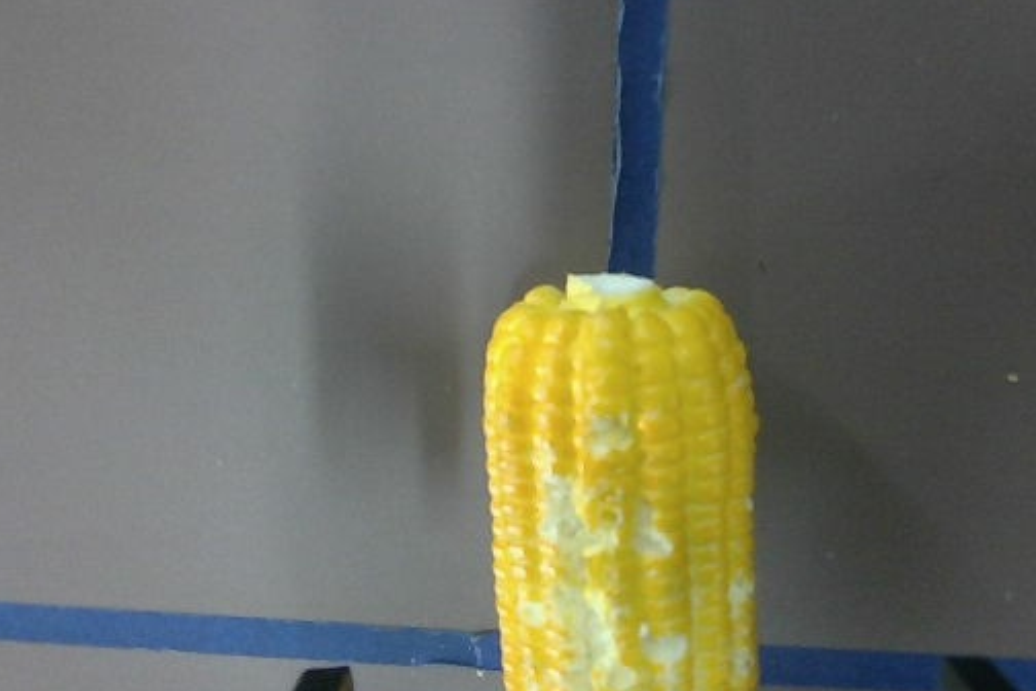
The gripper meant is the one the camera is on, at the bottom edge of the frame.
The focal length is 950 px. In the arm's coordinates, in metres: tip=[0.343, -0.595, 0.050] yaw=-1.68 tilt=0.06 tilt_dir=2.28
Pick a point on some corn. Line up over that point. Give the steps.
Corn: at (619, 543)
Spot straight below the gripper: (637, 663)
Offset right in the picture ≈ -0.004 m
Offset up in the picture ≈ 0.023 m
Picture right, in the arm's axes = (cos(yaw), sin(yaw)) = (cos(-1.68), sin(-1.68)) = (-0.109, -0.994)
Picture up, in the arm's axes = (-sin(yaw), cos(yaw)) = (0.994, -0.109)
Move = offset right * picture right + offset up * picture up = -0.004 * (-0.109, -0.994) + 0.023 * (0.994, -0.109) = (0.023, 0.001) m
New position = tip + move = (0.343, -0.595) + (0.023, 0.001) = (0.366, -0.594) m
Length of the move = sqrt(0.023^2 + 0.001^2) = 0.023 m
Lined up to begin with (within 0.02 m)? 0.023 >= 0.02, so no
